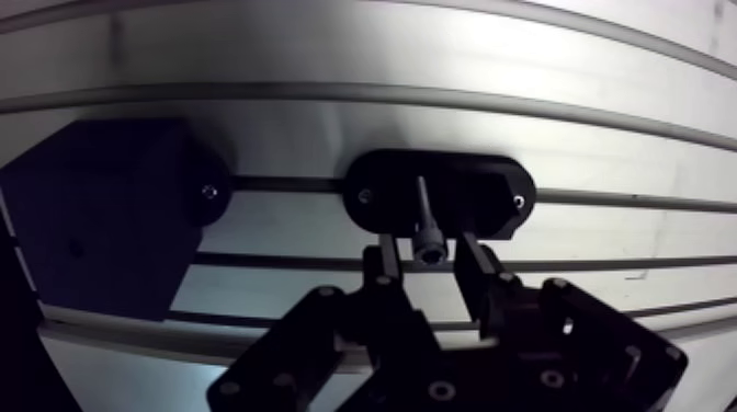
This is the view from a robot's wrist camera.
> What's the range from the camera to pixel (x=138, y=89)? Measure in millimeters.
194 mm
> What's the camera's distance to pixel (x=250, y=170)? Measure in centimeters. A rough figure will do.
21 cm
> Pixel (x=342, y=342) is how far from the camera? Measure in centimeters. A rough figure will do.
13 cm
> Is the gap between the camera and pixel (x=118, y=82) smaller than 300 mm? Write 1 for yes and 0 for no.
1
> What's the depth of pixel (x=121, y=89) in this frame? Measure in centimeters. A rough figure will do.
19 cm
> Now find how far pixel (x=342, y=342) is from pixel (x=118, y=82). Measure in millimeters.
171 mm
